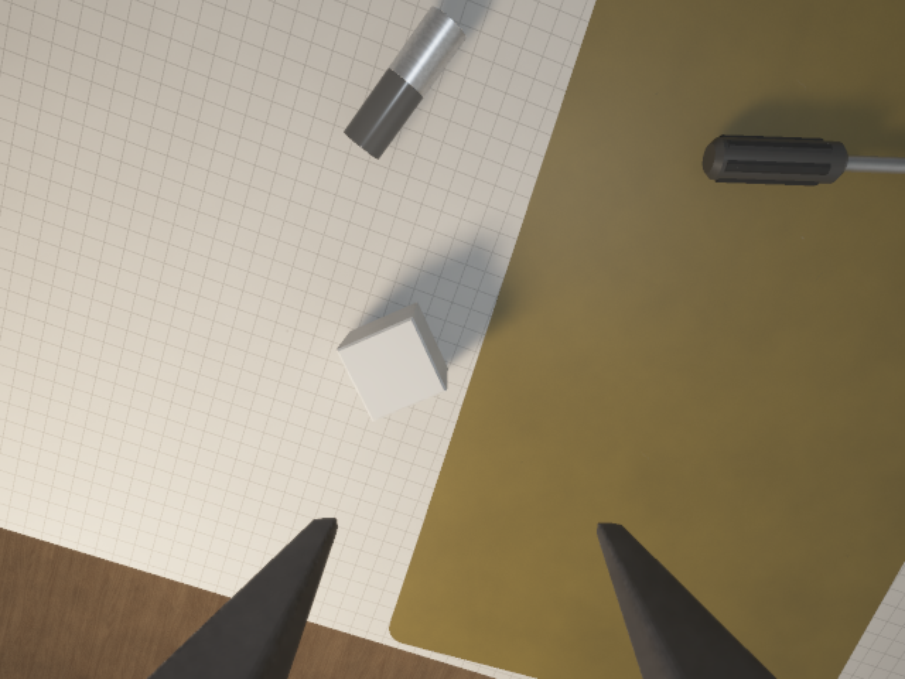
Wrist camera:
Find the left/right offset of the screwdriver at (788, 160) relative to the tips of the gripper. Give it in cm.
That's 15.1 cm right.
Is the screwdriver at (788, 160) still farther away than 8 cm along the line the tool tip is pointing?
Yep
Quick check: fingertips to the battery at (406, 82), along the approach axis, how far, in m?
About 0.162 m.
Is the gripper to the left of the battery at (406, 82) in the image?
Nope
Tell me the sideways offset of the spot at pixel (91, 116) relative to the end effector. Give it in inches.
7.5 in left, more or less.
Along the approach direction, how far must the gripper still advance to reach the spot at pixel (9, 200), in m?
0.177 m from the fingertips.
